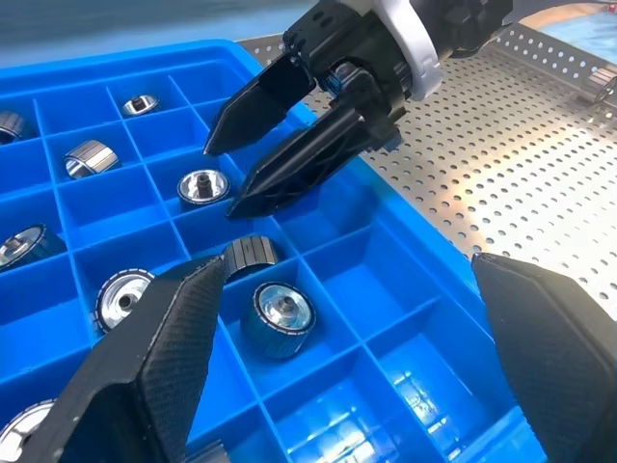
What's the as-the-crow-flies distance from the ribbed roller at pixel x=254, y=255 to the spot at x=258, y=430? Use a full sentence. The estimated distance from the spot at x=258, y=430 to the ribbed roller at pixel x=254, y=255 is 8.6 cm.
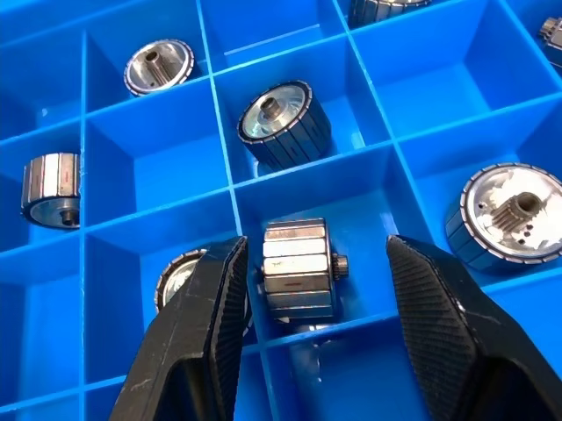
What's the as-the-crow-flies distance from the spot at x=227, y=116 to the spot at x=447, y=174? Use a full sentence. The estimated distance from the spot at x=447, y=174 to the spot at x=227, y=116 is 9.1 cm.
